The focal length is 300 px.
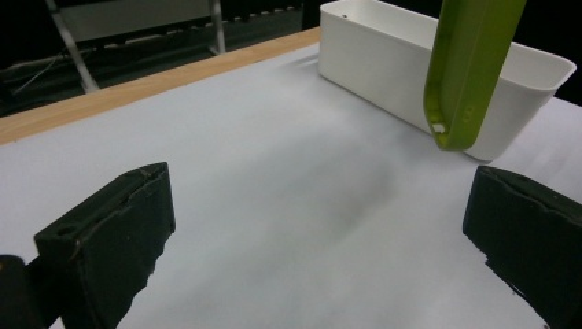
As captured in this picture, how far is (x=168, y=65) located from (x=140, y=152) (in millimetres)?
1692

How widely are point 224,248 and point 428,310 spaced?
0.516ft

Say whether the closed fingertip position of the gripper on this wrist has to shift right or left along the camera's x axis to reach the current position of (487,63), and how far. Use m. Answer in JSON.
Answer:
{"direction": "right", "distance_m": 0.081}

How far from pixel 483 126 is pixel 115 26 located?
1687 millimetres

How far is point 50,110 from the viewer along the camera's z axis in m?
0.394

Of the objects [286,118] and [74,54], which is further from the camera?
[74,54]

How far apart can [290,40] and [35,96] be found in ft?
5.175

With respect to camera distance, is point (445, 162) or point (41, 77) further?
point (41, 77)

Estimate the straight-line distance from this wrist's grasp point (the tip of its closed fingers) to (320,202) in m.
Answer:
0.165

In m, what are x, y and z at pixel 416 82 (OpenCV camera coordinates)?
(0.140, -0.091, 0.330)

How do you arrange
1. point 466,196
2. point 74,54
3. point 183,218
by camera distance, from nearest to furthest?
point 183,218 → point 466,196 → point 74,54

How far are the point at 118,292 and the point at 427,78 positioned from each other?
220 millimetres

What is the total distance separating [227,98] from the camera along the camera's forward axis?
0.397 m

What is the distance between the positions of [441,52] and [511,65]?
21.6 cm

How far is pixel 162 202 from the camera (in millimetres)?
82

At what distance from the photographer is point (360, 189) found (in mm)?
288

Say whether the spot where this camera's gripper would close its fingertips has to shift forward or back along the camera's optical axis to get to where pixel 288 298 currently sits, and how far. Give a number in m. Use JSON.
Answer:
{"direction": "forward", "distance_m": 0.097}

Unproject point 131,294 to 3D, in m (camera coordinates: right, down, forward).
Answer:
(-0.037, 0.030, 0.068)

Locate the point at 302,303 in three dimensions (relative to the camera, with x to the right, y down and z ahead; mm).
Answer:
(8, 98, 209)

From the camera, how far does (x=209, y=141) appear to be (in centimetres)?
33.1

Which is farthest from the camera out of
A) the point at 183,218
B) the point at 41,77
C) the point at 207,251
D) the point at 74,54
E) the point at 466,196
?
the point at 41,77

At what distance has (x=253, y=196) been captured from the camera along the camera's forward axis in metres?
0.276

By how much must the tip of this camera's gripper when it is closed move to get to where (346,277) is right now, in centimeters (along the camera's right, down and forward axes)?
(3.2, 7.7, 11.0)

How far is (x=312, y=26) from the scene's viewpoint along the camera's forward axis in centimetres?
153.6

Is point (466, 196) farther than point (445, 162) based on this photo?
No

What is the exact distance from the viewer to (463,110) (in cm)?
14.8

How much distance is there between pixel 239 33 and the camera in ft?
7.156
